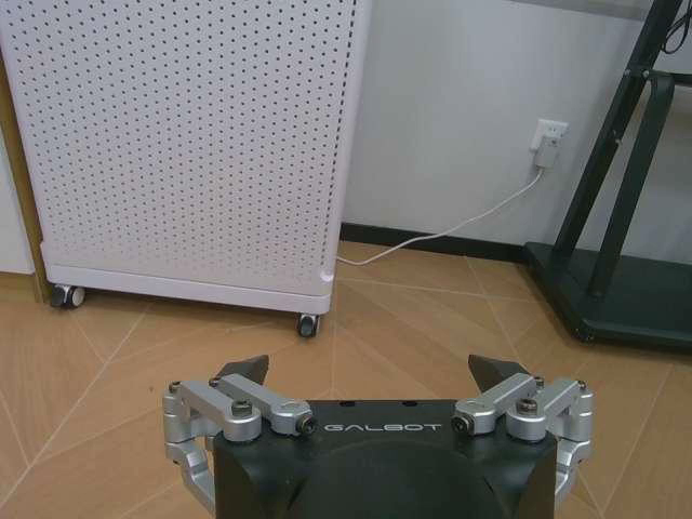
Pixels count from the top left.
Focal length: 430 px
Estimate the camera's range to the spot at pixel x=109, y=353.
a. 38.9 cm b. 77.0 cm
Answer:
b
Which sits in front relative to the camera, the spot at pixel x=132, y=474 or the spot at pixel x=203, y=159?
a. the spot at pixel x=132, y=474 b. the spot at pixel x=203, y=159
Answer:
a
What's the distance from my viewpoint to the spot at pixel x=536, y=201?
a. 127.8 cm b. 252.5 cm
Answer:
a
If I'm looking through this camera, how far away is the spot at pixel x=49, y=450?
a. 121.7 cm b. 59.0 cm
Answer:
b
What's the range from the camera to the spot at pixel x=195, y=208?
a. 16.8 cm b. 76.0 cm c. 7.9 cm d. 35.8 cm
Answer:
b
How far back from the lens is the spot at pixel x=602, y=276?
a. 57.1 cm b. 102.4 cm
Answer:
b
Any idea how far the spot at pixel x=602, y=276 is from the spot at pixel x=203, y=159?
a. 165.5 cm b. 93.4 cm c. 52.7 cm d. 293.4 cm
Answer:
b
